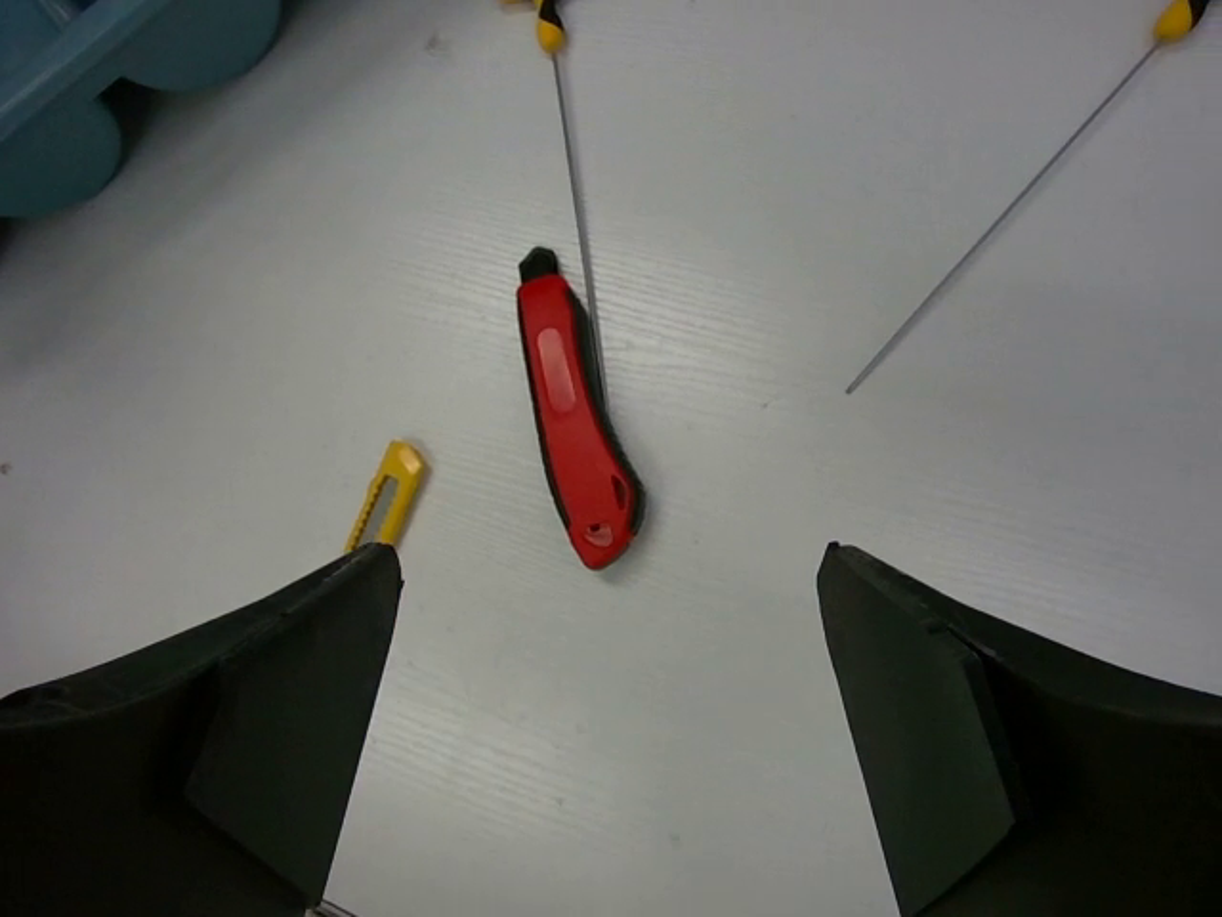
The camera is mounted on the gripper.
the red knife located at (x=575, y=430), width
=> About 3.2 cm.
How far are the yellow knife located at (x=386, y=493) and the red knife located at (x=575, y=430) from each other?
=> Best guess: 10.6 cm.
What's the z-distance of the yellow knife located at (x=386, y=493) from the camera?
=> Around 37.3 cm.
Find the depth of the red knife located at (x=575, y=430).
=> Approximately 33.8 cm.
